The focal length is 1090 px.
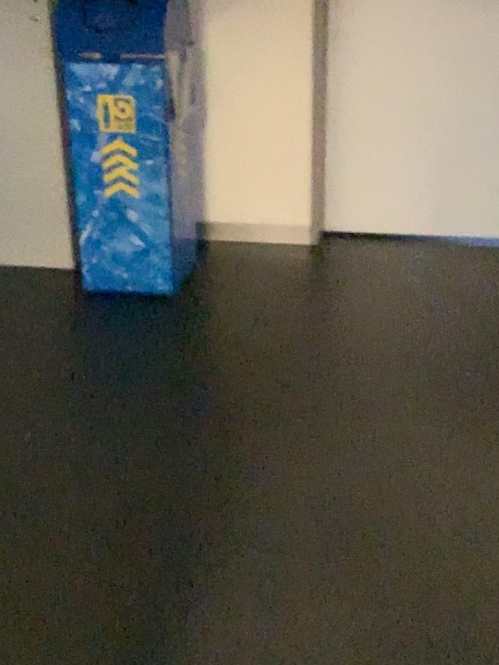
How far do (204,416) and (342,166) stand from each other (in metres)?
1.70

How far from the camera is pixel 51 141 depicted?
4.12 meters

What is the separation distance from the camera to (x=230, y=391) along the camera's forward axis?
332cm

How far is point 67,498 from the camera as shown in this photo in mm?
2783

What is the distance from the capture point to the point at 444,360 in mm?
3477

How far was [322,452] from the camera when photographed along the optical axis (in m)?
2.97

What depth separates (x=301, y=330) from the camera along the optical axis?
3714 mm

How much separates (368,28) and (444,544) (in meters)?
2.39

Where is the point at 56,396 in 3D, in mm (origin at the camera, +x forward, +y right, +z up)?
(3303, -583, -194)

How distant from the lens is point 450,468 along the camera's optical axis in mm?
2892

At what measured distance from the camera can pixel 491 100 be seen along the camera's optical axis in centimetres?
430

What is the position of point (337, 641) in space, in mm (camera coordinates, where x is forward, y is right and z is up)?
(2269, 182, -640)

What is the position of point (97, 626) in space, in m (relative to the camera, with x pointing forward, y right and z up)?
(2.32, -0.32, -0.62)

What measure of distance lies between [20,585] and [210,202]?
7.70 ft

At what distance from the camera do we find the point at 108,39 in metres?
3.69
